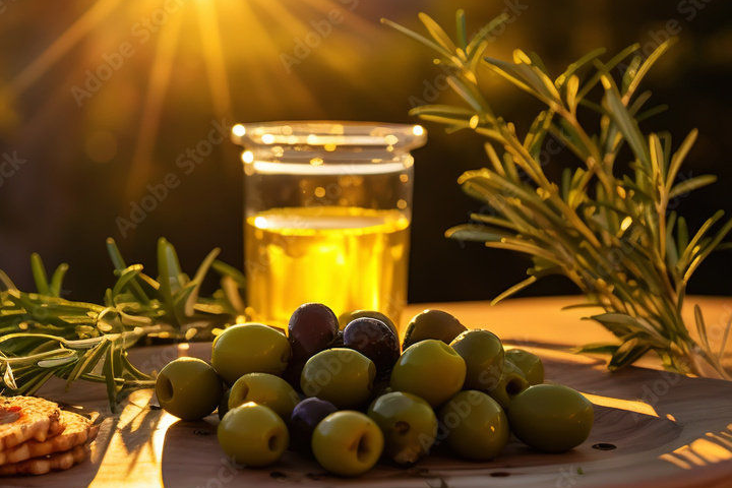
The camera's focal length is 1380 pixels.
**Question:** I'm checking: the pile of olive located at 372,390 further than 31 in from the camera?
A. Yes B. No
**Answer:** B.

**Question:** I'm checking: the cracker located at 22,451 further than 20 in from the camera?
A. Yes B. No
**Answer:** B.

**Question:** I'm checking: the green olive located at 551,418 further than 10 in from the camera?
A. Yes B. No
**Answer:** A.

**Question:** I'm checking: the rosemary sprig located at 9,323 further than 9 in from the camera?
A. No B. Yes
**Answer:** B.

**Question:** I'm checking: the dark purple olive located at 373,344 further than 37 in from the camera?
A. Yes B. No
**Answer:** B.

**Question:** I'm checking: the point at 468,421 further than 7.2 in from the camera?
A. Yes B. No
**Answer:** A.

